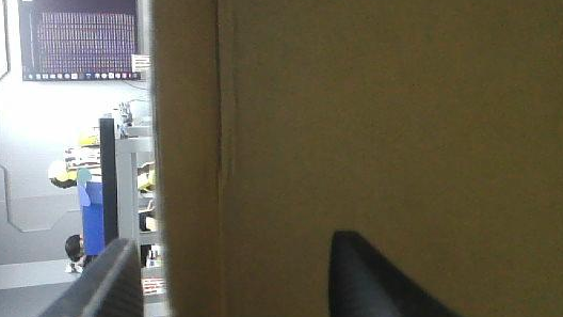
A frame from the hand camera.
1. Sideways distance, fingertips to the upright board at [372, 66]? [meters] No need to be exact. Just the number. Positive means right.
+0.04
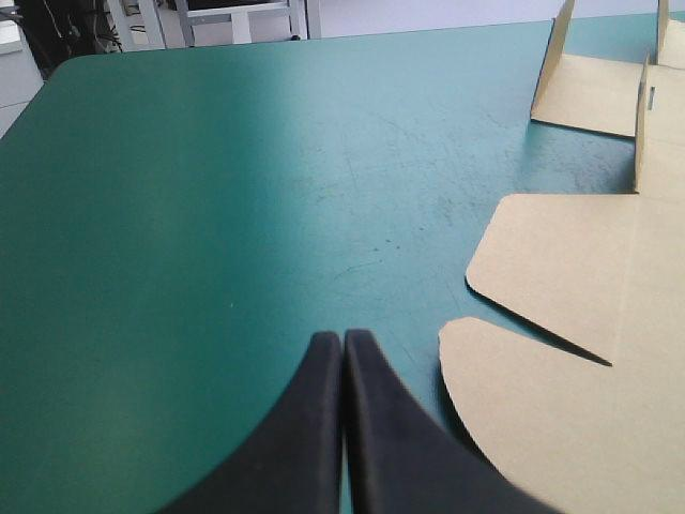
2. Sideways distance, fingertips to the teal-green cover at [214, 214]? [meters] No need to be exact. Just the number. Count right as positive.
-0.10
